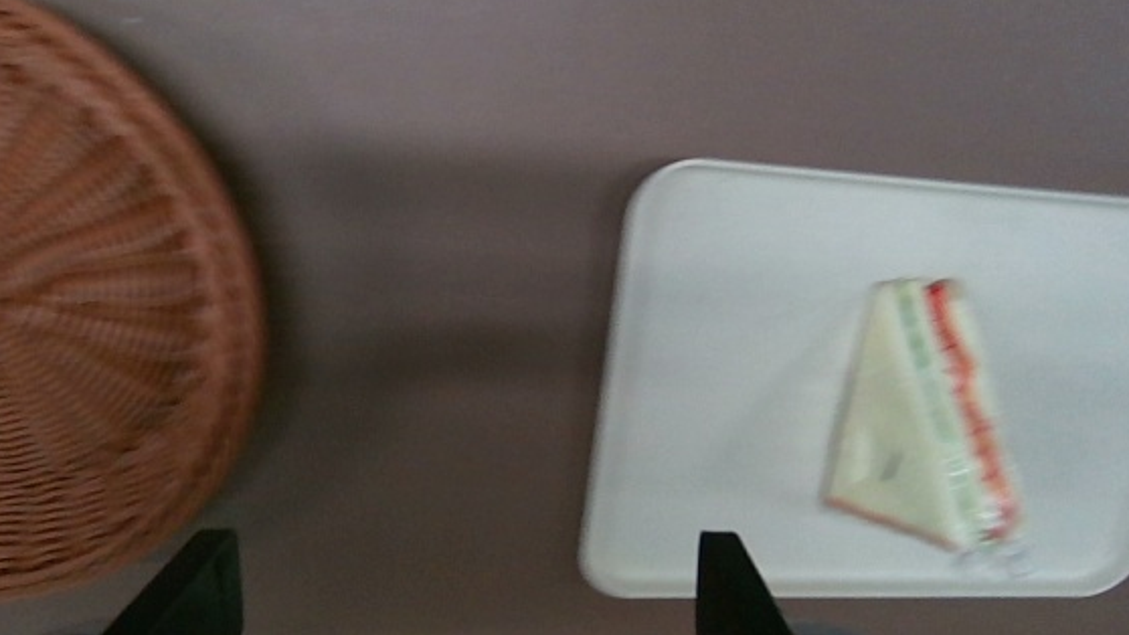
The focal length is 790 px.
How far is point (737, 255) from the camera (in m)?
0.430
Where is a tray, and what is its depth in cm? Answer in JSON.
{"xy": [731, 383], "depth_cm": 45.2}
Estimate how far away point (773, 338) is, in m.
0.447
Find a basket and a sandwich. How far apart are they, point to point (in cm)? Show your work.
Basket: at (21, 282), depth ≈ 37.3 cm
Sandwich: at (923, 411), depth ≈ 40.7 cm
Gap across the image ≈ 45.3 cm
Depth gap = 40.7 - 37.3 = 3.4 cm
Distance = √(gap across the image² + depth gap²) = √(45.3² + 3.4²) = 45.4 cm
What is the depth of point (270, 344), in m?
0.411
